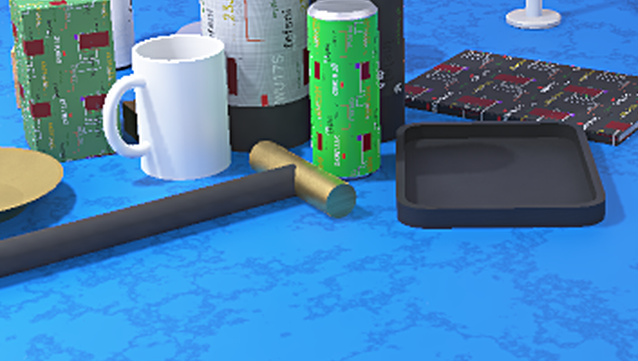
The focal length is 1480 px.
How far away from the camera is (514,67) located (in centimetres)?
135.9

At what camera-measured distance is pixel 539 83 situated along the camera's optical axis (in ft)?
4.312

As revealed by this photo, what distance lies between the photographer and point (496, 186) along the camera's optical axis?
1114 mm

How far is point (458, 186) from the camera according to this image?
43.96 inches

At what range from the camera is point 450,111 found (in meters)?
1.270

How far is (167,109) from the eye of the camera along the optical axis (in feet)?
3.721

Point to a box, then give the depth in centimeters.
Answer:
(64,67), 117.1 centimeters

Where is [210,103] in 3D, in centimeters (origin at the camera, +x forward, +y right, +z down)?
(114.2, -8.3, -5.9)

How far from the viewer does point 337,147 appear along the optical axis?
112.8 cm

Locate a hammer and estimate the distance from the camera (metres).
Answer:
(158, 217), 1.044 metres

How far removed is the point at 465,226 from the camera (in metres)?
1.052
